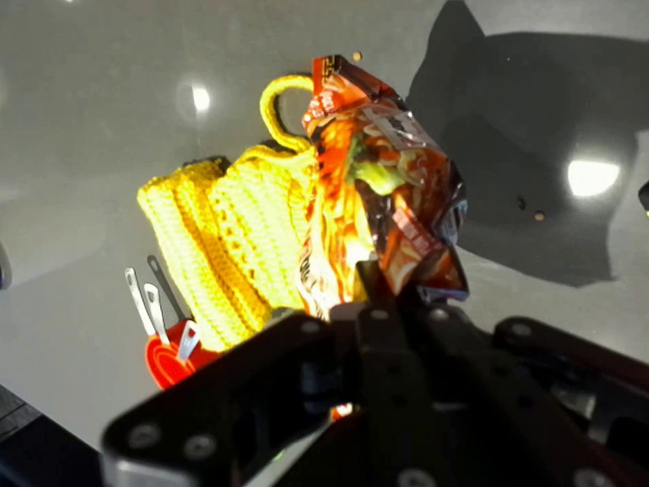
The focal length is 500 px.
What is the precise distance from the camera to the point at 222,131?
445mm

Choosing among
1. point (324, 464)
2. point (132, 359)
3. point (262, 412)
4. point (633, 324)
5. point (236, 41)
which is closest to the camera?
point (324, 464)

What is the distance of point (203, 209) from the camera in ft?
1.399

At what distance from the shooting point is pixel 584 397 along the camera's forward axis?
114mm

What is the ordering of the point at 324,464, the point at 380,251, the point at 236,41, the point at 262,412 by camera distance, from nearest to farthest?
1. the point at 324,464
2. the point at 262,412
3. the point at 380,251
4. the point at 236,41

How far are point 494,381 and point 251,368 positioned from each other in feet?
0.158

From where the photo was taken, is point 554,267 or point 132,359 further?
point 132,359

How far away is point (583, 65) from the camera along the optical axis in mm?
289

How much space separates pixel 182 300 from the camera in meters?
0.552

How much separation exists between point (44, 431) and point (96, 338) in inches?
97.26

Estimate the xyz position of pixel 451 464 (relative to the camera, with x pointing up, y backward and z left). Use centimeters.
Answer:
(-3.2, -7.4, -1.8)

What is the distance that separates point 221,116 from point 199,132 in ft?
0.113

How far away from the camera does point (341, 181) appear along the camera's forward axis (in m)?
0.168

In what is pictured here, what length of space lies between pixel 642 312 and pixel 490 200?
11.3 cm

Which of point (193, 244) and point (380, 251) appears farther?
point (193, 244)

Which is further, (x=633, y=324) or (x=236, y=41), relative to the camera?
(x=236, y=41)

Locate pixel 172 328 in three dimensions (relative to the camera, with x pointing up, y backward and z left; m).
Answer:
(-0.098, -0.561, 0.176)

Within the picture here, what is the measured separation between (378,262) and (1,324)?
1.033 metres

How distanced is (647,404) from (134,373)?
0.711 m

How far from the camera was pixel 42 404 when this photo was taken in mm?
975

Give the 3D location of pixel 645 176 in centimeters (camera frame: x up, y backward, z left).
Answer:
(3.8, -29.4, -18.2)

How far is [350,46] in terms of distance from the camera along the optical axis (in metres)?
0.355

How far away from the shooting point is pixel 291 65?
0.384 meters
